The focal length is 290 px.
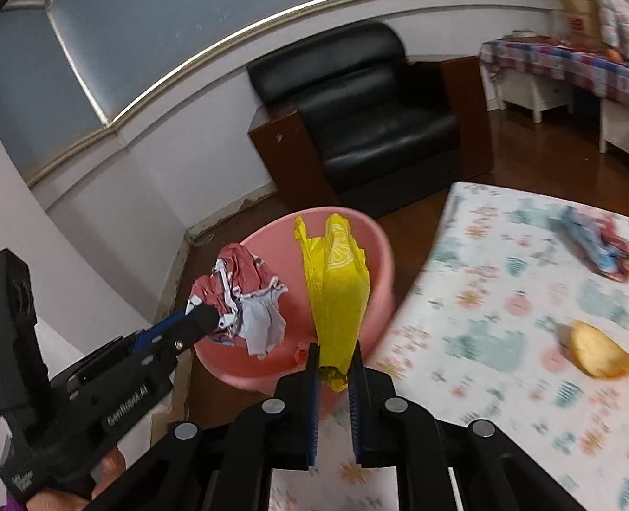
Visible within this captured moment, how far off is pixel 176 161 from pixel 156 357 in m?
1.75

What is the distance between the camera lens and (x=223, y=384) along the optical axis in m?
0.88

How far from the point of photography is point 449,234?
10.52 inches

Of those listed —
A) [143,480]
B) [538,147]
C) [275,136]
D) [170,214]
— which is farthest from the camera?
[170,214]

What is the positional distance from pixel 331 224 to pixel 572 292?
0.710 feet

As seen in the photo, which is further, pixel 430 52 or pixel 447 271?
pixel 430 52

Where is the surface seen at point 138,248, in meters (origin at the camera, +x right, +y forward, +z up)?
(-0.931, 1.308, 0.053)

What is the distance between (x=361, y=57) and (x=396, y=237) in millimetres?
939

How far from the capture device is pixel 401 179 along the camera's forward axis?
103.7 cm

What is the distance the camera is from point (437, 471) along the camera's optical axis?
0.05 metres

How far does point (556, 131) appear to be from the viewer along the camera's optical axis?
44.20 inches

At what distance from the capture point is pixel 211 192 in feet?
5.72

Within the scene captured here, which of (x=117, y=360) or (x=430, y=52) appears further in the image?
(x=430, y=52)

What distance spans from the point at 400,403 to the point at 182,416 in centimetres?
100.9

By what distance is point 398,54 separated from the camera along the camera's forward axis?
1.16 metres

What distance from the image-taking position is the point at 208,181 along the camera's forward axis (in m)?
1.69

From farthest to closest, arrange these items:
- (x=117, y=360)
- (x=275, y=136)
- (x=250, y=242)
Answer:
(x=275, y=136) → (x=250, y=242) → (x=117, y=360)

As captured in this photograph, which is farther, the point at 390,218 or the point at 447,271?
the point at 390,218

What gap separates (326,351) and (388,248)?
0.525 feet

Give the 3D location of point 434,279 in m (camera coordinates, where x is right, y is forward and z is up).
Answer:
(0.108, 0.240, -0.021)

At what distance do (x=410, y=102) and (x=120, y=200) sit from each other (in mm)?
1524

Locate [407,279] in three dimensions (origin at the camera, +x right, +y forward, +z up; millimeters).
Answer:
(300, 886, -74)

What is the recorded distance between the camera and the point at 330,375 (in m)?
0.11
